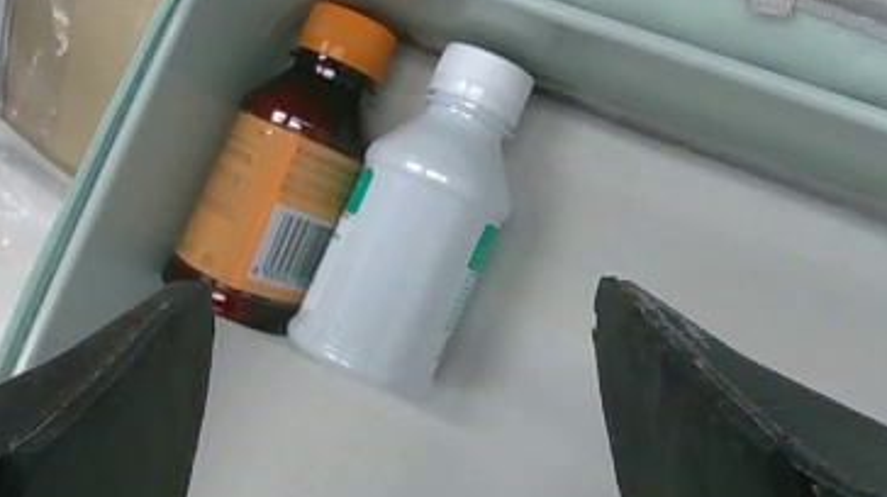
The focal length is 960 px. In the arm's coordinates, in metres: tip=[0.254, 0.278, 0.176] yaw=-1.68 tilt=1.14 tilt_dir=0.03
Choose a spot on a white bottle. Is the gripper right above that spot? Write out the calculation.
White bottle: at (427, 208)
Going straight down, the gripper lands at: (551, 360)
Offset right in the image ≈ -0.026 m
Offset up in the image ≈ 0.039 m
Image right, in the arm's axes = (cos(yaw), sin(yaw)) = (cos(-1.68), sin(-1.68)) = (-0.109, -0.994)
Image up, in the arm's axes = (-sin(yaw), cos(yaw)) = (0.994, -0.109)
Move = offset right × image right + offset up × image up = -0.026 × (-0.109, -0.994) + 0.039 × (0.994, -0.109) = (0.042, 0.022) m
Goal = tip + move = (0.254, 0.278) + (0.042, 0.022) = (0.296, 0.300) m
Distance to move = √(0.042² + 0.022²) = 0.047 m
Lined up (within 0.02 m)? 0.047 ≥ 0.02, so no
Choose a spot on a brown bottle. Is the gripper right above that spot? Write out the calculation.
Brown bottle: at (266, 215)
Going straight down, the gripper lands at: (551, 360)
Offset right in the image ≈ -0.074 m
Offset up in the image ≈ 0.040 m
Image right, in the arm's axes = (cos(yaw), sin(yaw)) = (cos(-1.68), sin(-1.68)) = (-0.109, -0.994)
Image up, in the arm's axes = (-sin(yaw), cos(yaw)) = (0.994, -0.109)
Move = offset right × image right + offset up × image up = -0.074 × (-0.109, -0.994) + 0.040 × (0.994, -0.109) = (0.048, 0.069) m
Goal = tip + move = (0.254, 0.278) + (0.048, 0.069) = (0.302, 0.347) m
Distance to move = √(0.048² + 0.069²) = 0.084 m
Lined up (within 0.02 m)? 0.084 ≥ 0.02, so no
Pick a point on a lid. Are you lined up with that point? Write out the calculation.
Lid: at (335, 32)
Going straight down, the gripper lands at: (551, 360)
Offset right in the image ≈ -0.055 m
Offset up in the image ≈ 0.096 m
Image right, in the arm's axes = (cos(yaw), sin(yaw)) = (cos(-1.68), sin(-1.68)) = (-0.109, -0.994)
Image up, in the arm's axes = (-sin(yaw), cos(yaw)) = (0.994, -0.109)
Move = offset right × image right + offset up × image up = -0.055 × (-0.109, -0.994) + 0.096 × (0.994, -0.109) = (0.101, 0.044) m
Goal = tip + move = (0.254, 0.278) + (0.101, 0.044) = (0.355, 0.322) m
Distance to move = √(0.101² + 0.044²) = 0.110 m
Lined up (within 0.02 m)? 0.110 ≥ 0.02, so no
